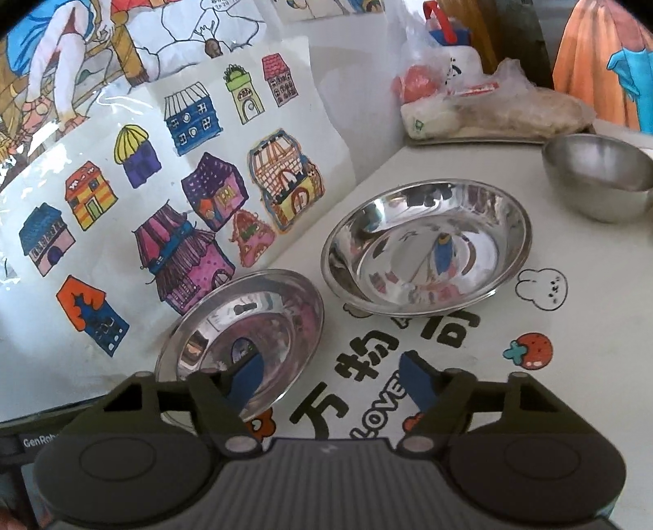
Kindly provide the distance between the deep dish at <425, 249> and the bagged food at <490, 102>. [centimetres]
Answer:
around 26.9 cm
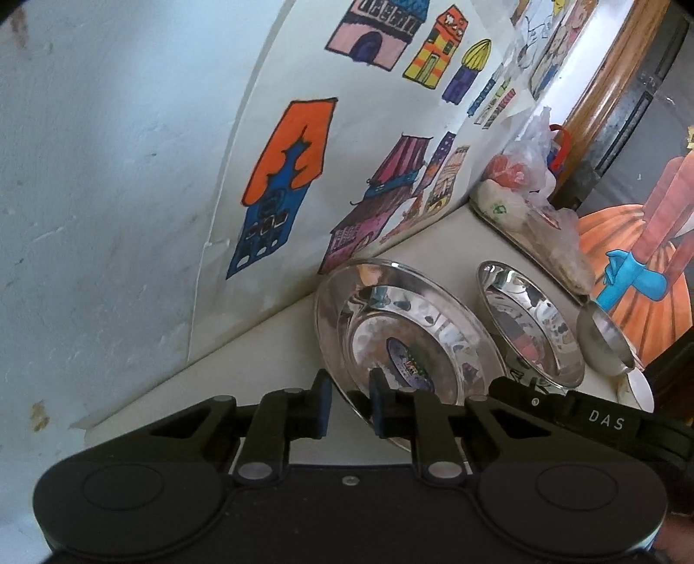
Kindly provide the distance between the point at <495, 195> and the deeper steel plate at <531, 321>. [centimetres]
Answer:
around 24.8 cm
